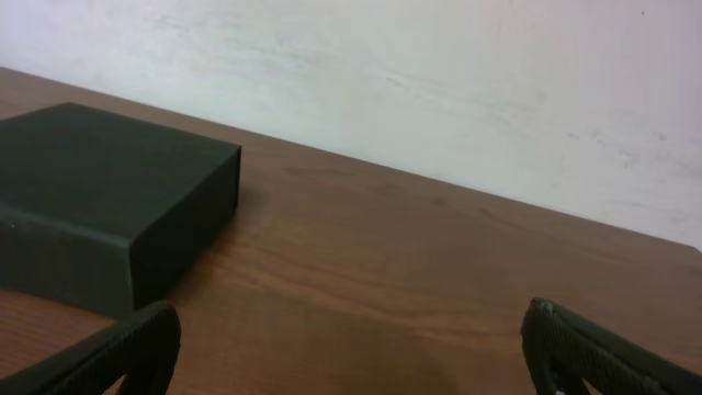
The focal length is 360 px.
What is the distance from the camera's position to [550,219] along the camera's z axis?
1.922 ft

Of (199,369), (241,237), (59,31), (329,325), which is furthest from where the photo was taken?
(59,31)

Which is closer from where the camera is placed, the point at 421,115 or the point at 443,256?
the point at 443,256

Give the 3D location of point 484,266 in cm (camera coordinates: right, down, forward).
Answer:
(16.6, 8.5, 43.2)

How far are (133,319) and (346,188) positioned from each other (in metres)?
0.454

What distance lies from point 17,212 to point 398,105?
483 mm

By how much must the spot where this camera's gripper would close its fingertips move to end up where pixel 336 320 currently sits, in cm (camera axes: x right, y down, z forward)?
(-1.0, 7.5, 21.8)

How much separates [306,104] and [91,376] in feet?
1.859

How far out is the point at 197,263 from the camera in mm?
335

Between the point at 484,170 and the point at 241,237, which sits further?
the point at 484,170

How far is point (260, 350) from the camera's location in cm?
27.3

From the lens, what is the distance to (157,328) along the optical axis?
0.277 ft

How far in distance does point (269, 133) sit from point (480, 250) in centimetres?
40.0

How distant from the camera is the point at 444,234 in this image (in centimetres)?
47.8

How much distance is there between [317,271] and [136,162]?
0.195 meters

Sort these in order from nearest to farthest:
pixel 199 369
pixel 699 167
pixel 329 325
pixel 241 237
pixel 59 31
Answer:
pixel 199 369, pixel 329 325, pixel 241 237, pixel 699 167, pixel 59 31

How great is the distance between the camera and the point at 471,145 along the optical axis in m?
0.589

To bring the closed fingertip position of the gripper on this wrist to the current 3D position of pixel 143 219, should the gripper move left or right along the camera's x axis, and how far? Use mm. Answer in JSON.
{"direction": "left", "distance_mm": 145}

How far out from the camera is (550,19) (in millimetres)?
490

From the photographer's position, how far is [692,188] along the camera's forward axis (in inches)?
22.33

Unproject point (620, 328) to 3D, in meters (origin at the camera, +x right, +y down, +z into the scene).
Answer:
(0.299, 0.145, 0.386)

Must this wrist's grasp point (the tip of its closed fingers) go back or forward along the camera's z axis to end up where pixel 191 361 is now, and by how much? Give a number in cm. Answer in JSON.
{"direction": "forward", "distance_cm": 15.9}

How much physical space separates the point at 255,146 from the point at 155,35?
24.8 centimetres

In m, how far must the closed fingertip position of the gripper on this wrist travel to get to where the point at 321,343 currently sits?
0.214

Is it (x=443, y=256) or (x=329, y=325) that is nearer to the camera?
(x=329, y=325)

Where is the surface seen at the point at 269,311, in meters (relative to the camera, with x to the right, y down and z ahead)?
(-0.068, 0.099, 0.307)

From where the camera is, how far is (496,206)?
22.94 inches
